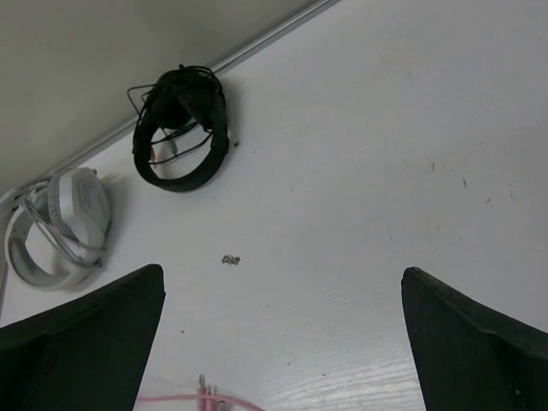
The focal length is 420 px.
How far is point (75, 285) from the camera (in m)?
0.67
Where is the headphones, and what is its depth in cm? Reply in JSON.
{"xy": [68, 204], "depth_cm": 59.6}
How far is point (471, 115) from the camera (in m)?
0.41
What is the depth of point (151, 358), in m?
0.54
